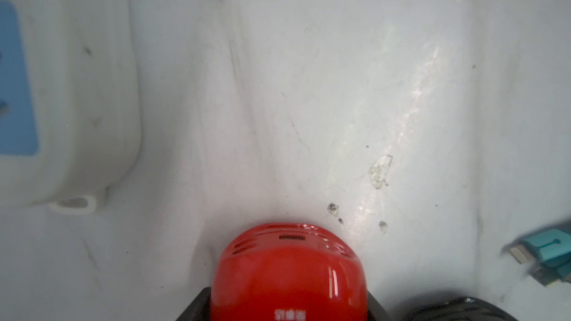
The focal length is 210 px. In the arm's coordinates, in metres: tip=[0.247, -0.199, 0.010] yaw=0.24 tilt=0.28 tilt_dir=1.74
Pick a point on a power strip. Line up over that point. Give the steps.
Power strip: pixel (63, 117)
Going straight down, the gripper lands at: (285, 294)
Gap right in the image: about -0.059 m
Gap up in the image: about 0.071 m
Image right, in the arm's axes = (cos(yaw), sin(yaw)) = (cos(0.24), sin(0.24)) = (0.971, 0.238)
Image up, in the arm's axes = (-sin(yaw), cos(yaw)) = (-0.238, 0.971)
Move = gap right * image right + gap up * image up = -0.059 * (0.971, 0.238) + 0.071 * (-0.238, 0.971) = (-0.074, 0.055) m
Goal = tip + move = (0.247, -0.199) + (-0.074, 0.055) = (0.173, -0.144) m
Length of the move = sqrt((-0.074)^2 + 0.055^2) = 0.092 m
Lined up before moving (within 0.02 m)? 0.092 >= 0.02, so no
